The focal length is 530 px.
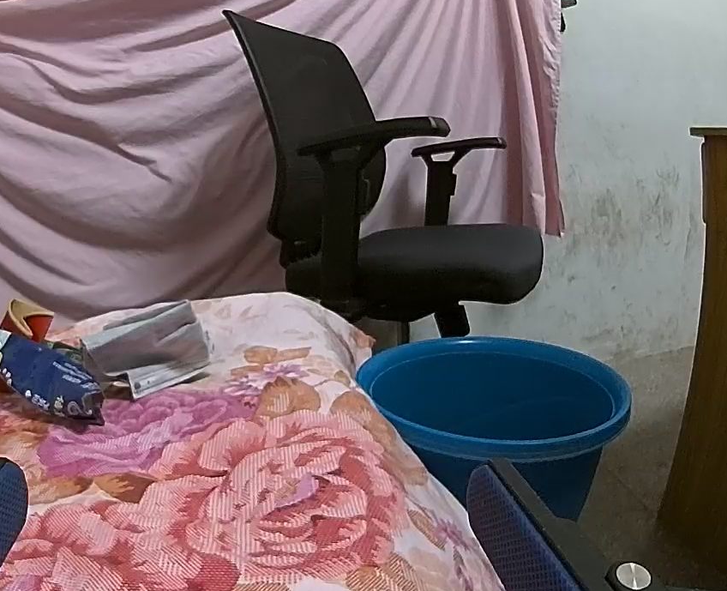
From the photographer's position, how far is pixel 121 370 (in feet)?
1.092

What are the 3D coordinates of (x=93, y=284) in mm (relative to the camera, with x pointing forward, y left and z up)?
(1179, 662, 31)

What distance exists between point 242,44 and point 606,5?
124.9cm

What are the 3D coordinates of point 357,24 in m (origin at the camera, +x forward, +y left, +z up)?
(1.232, -0.014, 0.690)

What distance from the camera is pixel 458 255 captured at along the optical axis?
83.0cm

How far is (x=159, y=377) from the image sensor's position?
0.351 meters

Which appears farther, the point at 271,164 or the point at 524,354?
the point at 271,164

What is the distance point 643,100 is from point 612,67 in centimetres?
15.5

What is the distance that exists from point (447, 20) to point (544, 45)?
0.878 ft

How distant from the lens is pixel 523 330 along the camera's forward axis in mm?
1532

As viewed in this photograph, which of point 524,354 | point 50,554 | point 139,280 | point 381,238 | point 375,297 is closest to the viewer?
point 50,554

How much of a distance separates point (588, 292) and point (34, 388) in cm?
156.4

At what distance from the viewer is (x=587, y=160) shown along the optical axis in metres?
1.462

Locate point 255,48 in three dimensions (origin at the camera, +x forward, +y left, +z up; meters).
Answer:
(0.865, 0.176, 0.448)

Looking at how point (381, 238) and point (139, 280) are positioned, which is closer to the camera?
point (381, 238)

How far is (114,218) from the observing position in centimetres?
116.1

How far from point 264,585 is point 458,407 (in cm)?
45.5

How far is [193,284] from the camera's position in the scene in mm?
1245

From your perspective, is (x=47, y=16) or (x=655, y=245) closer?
(x=47, y=16)

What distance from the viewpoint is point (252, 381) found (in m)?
0.364

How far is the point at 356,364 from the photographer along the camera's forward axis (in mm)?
559

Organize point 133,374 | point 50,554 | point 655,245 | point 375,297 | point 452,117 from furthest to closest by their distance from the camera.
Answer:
point 655,245 → point 452,117 → point 375,297 → point 133,374 → point 50,554

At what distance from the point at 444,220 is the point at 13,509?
1223mm
